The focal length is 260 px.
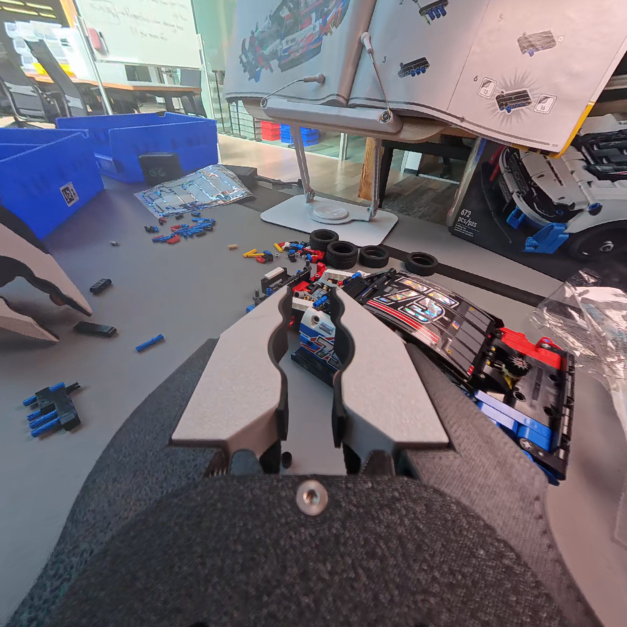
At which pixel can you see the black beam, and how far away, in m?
(95, 329), 0.250 m

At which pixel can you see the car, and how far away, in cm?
[441,322], 18.6 cm

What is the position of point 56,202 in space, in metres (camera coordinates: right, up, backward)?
(-0.402, 0.174, -0.412)

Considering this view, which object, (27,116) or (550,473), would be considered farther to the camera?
(27,116)

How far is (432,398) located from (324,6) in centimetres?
47.7

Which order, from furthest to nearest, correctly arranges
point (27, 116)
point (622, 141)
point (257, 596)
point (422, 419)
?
1. point (27, 116)
2. point (622, 141)
3. point (422, 419)
4. point (257, 596)

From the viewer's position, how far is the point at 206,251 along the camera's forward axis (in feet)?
1.250

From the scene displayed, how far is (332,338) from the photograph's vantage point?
0.210 metres

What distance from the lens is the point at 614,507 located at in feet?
0.541

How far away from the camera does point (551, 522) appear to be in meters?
0.158

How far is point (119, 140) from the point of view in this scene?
53.2cm

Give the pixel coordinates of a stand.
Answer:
(327, 115)

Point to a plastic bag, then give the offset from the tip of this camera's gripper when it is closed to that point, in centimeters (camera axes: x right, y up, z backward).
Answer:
(593, 322), offset (22.0, -2.1, -5.4)

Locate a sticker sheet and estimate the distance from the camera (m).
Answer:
(193, 193), 0.543 m

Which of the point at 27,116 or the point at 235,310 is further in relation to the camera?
the point at 27,116

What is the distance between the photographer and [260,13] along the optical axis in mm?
373

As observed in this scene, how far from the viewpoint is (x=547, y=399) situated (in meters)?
0.165

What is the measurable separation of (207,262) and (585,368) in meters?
0.428

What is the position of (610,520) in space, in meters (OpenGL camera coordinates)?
(0.181, -0.126, -0.160)

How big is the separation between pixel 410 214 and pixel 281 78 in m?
2.305

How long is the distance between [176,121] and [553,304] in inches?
38.62

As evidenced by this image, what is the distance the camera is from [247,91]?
1.313ft
